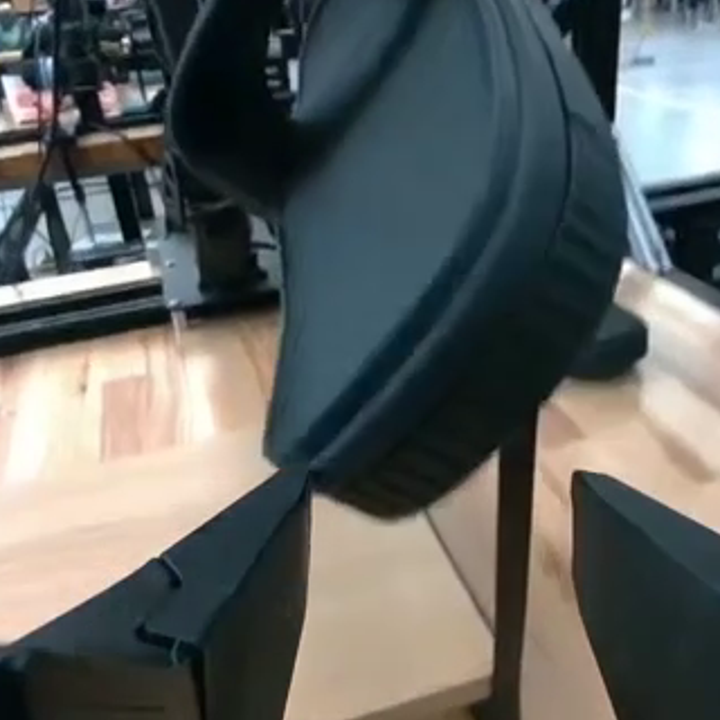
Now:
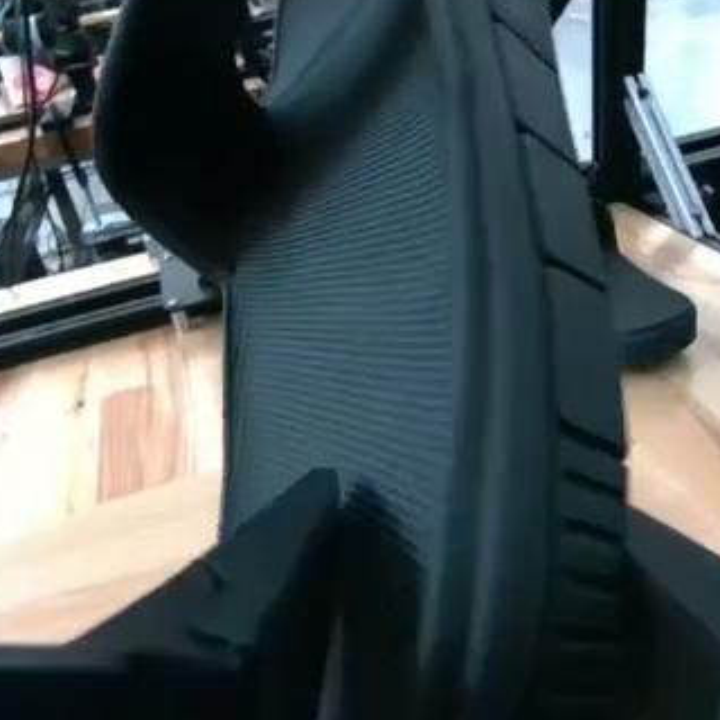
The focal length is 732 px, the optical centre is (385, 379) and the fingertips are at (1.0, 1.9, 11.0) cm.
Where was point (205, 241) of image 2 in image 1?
[260, 190]
